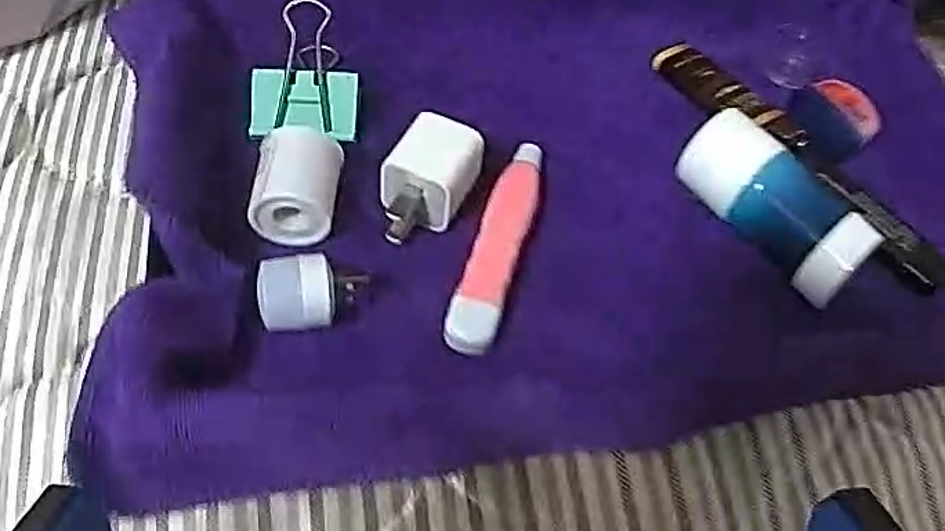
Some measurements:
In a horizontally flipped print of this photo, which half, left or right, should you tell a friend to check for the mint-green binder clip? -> right
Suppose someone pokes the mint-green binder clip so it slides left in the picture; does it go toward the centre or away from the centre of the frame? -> away from the centre
